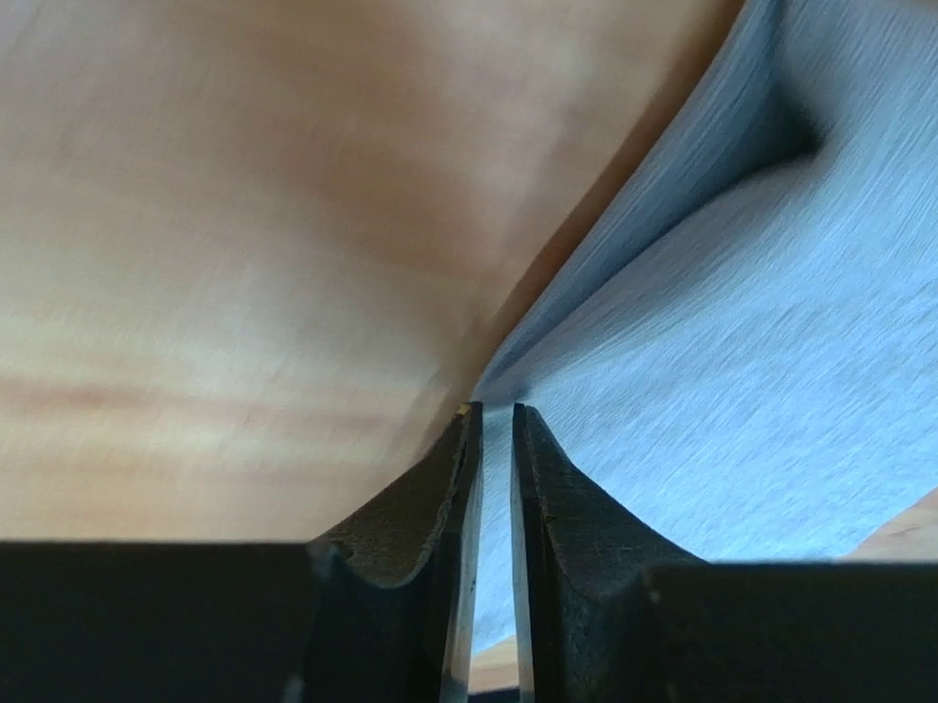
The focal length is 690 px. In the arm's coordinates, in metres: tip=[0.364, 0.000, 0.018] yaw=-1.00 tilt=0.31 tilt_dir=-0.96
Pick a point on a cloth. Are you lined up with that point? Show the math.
Cloth: at (866, 275)
Going straight down, the gripper lands at: (486, 389)
Error right in the picture ≈ 0.087 m
Error up in the picture ≈ 0.018 m
Picture right, in the arm's axes = (cos(yaw), sin(yaw)) = (cos(-1.00), sin(-1.00)) = (0.540, -0.841)
Picture up, in the arm's axes = (-sin(yaw), cos(yaw)) = (0.841, 0.540)
Move = error right · picture right + error up · picture up = 0.087 · (0.540, -0.841) + 0.018 · (0.841, 0.540) = (0.062, -0.063) m
Target = tip + move = (0.364, 0.000) + (0.062, -0.063) = (0.426, -0.063) m
Distance to move = √(0.062² + (-0.063)²) = 0.088 m
Lined up (within 0.02 m)? 0.088 ≥ 0.02, so no
